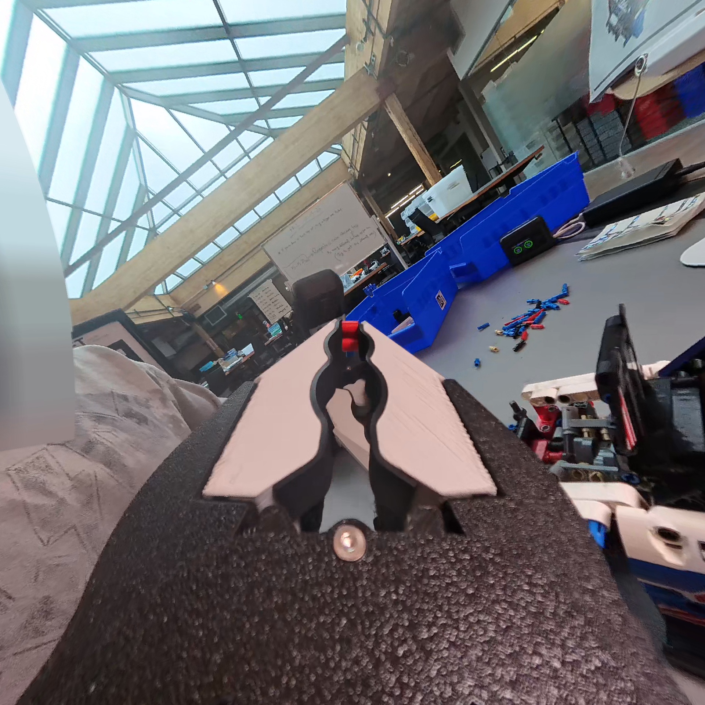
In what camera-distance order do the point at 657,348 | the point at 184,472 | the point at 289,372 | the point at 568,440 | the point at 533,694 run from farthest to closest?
the point at 657,348, the point at 568,440, the point at 289,372, the point at 184,472, the point at 533,694

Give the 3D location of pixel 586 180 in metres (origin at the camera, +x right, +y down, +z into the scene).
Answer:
(3.103, -2.279, 3.927)

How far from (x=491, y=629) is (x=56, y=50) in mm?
6824

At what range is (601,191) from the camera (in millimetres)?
3093

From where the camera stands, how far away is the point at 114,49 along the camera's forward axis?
4287 mm

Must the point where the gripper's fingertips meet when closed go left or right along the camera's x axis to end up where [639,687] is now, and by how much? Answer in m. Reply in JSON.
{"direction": "right", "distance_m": 0.039}

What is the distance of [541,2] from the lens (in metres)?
3.692

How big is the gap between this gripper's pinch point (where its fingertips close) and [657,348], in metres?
0.225

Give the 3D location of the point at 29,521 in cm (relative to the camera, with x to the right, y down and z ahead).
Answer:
(-20.3, 10.6, 18.6)

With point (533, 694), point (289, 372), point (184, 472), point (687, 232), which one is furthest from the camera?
point (687, 232)

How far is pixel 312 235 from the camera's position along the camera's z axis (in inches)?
98.73

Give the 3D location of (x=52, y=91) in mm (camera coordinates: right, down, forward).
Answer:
(-4105, -3567, 4044)

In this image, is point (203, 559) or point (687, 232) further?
point (687, 232)

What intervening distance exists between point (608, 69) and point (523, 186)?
1.698ft

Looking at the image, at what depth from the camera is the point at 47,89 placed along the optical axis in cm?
400.7

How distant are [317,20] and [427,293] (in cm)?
672.5

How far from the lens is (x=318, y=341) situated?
0.376 ft

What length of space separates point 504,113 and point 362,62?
99.23 inches

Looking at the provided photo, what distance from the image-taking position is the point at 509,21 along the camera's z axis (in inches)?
158.93

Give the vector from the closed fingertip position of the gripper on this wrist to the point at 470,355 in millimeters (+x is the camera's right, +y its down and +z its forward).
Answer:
(151, 18, 226)

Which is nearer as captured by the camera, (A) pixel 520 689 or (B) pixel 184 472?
(A) pixel 520 689

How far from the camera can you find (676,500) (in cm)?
9.5

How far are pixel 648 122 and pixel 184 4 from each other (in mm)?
6367

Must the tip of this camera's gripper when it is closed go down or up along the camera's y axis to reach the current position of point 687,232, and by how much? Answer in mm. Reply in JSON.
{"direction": "up", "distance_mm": 110}

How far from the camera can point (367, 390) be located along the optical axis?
0.110 meters

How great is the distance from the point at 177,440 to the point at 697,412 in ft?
1.321

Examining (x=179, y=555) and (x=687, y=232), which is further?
(x=687, y=232)
